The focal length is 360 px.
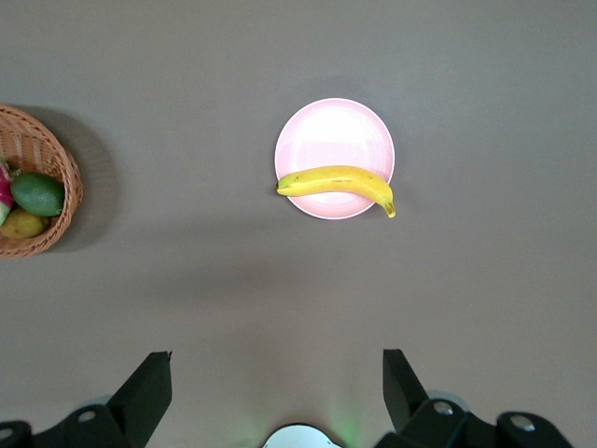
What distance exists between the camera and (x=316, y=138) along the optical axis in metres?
0.609

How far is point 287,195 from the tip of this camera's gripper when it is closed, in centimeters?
44.5

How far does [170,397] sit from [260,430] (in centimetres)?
67.3

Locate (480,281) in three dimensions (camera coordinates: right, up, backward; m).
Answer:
(0.330, -0.102, -0.657)

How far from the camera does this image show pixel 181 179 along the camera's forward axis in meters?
0.629

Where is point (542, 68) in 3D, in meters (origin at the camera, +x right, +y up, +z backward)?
(0.396, 0.257, -0.586)

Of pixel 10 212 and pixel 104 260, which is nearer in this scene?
pixel 10 212

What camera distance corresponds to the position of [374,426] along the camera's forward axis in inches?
28.32

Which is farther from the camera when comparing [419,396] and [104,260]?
[104,260]

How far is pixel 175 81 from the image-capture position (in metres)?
0.597

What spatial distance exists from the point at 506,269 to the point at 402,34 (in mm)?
449

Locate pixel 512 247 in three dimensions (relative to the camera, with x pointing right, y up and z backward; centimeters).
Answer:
(38.1, -4.0, -64.4)

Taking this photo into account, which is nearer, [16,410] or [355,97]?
[355,97]

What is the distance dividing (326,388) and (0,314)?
64.0 centimetres

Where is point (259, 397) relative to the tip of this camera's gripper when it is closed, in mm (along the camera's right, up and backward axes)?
(-70, -279, -546)

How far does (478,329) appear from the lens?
67.6cm

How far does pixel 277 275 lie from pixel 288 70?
35.4cm

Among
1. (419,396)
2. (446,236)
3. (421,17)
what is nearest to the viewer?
(419,396)

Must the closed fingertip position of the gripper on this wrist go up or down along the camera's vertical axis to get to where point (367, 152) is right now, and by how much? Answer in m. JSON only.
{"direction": "up", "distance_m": 0.183}

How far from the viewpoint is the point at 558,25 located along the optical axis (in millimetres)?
574

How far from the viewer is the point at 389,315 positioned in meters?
0.672

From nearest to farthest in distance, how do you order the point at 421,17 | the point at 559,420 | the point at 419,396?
the point at 419,396 < the point at 421,17 < the point at 559,420

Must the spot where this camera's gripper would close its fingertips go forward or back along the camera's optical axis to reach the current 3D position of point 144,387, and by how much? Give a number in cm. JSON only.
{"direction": "back", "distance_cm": 4.0}

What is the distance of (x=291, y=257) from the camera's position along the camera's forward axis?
653mm

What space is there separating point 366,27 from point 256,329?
21.97 inches

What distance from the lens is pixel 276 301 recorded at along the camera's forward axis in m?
0.670

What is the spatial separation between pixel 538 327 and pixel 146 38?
86.2 cm
